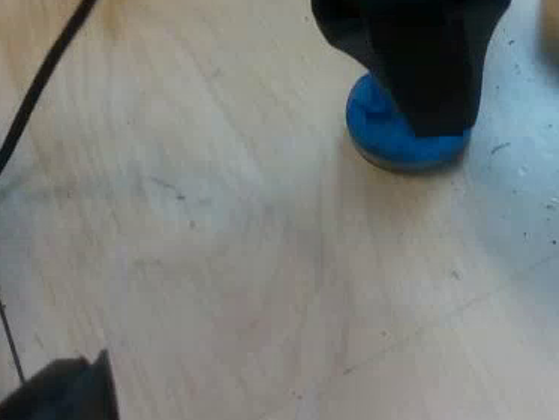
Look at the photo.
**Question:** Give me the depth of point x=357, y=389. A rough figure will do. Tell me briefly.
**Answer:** Estimated at 30 cm.

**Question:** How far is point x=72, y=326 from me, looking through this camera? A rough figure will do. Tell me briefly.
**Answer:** Depth: 33 cm.

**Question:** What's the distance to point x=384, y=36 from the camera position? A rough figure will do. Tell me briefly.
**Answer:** Somewhere near 25 cm.

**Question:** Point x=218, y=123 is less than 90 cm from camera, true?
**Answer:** yes

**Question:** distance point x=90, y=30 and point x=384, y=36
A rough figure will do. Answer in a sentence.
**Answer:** They're about 21 cm apart.

